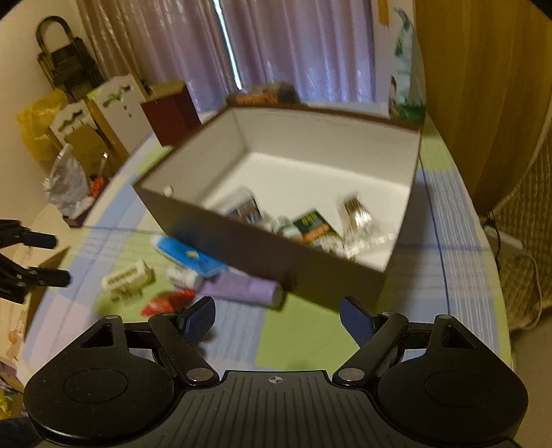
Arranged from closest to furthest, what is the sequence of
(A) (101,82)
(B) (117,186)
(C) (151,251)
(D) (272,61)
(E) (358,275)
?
(E) (358,275), (C) (151,251), (B) (117,186), (D) (272,61), (A) (101,82)

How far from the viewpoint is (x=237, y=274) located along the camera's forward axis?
1.072ft

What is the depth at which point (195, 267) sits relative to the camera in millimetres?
334

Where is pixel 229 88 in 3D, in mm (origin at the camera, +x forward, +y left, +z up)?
(1419, 293, 961)

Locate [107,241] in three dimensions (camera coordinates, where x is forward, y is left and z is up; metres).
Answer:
(0.442, 0.338, -0.003)

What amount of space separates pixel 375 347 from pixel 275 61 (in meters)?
1.595

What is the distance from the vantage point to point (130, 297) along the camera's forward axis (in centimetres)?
34.5

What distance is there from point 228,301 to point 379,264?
0.197 meters

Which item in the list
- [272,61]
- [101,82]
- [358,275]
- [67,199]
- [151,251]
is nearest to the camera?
[358,275]

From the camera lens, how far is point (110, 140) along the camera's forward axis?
1001mm

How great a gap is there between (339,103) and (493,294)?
57.4 centimetres

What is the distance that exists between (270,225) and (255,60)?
1400mm

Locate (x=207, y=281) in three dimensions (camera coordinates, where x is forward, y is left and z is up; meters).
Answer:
(0.335, 0.091, -0.057)

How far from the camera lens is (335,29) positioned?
1008mm

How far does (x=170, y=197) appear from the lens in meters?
0.279

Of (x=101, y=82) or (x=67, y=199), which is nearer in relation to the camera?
(x=67, y=199)

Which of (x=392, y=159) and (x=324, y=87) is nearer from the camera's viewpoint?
(x=392, y=159)

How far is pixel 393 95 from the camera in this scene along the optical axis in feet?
1.423

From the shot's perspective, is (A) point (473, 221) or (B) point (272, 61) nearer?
(A) point (473, 221)

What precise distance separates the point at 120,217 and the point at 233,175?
260mm

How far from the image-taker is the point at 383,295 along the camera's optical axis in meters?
0.284

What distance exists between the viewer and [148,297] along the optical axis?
342mm

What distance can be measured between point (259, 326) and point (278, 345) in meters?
0.034
